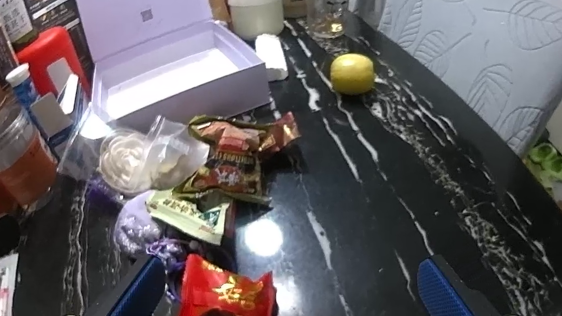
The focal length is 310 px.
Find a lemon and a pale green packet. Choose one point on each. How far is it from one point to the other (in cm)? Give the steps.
Lemon: at (352, 74), depth: about 35.8 cm
Pale green packet: at (180, 213), depth: about 22.0 cm
Difference across the image: about 21.6 cm
Depth difference = 35.8 - 22.0 = 13.8 cm
Distance = sqrt(difference across the image^2 + depth difference^2) = sqrt(21.6^2 + 13.8^2) = 25.6 cm
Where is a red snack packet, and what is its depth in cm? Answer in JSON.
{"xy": [244, 303], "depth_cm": 18.6}
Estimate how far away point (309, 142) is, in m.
0.33
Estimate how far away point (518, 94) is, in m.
0.33
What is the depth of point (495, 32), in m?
0.36
